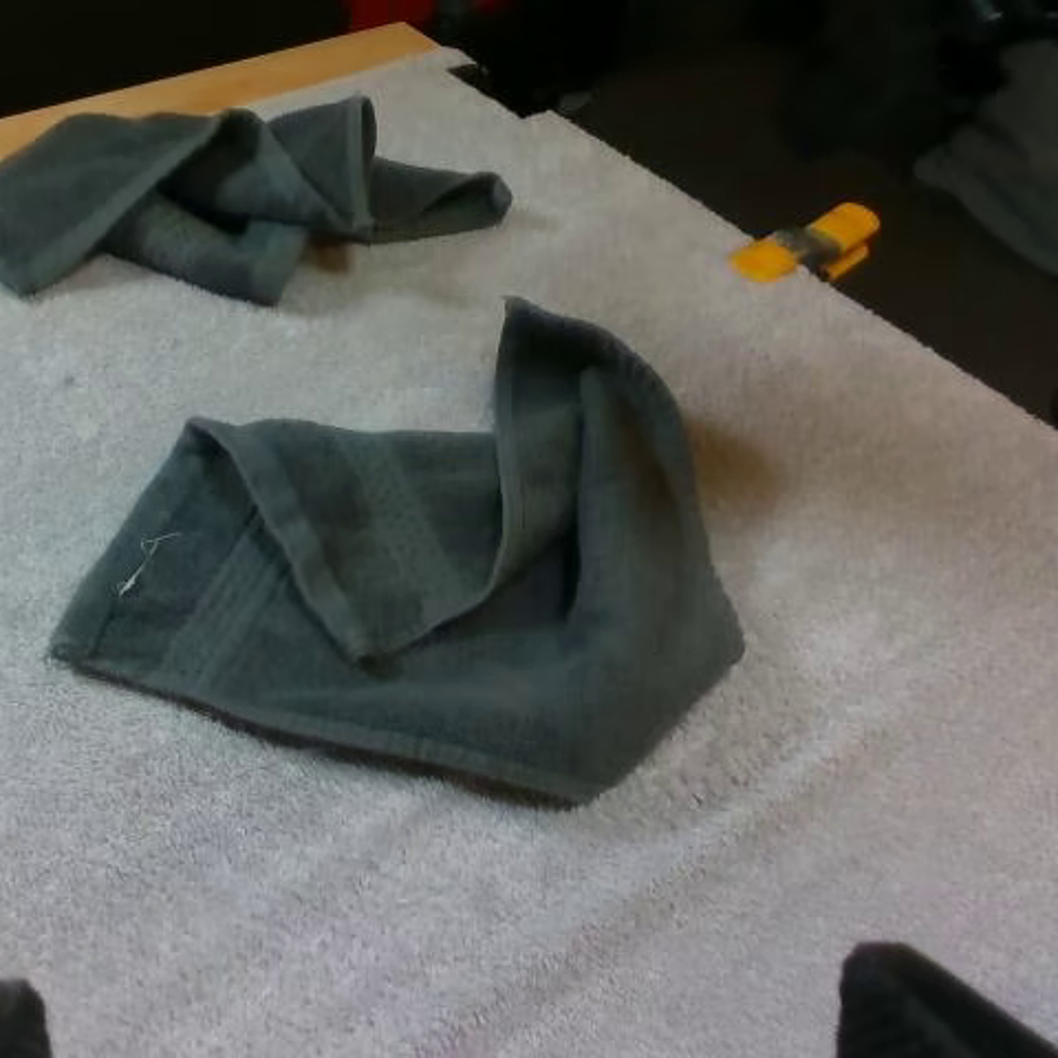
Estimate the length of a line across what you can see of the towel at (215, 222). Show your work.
Physical size ≈ 8.3 cm
Edges: (208, 118), (220, 292)
Size in the image = sqrt((220 - 208)^2 + (292 - 118)^2) = 174 px
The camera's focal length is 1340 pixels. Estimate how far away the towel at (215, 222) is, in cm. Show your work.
Depth = focal length * physical size / size in the image = 1340 * 8.3 / 174 = 63.9 cm
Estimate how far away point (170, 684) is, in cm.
46.7
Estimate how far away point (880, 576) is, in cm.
56.8
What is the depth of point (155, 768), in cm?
44.5
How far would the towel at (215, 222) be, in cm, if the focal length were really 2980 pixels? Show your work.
Depth = focal length * physical size / size in the image = 2980 * 8.3 / 174 = 142.1 cm
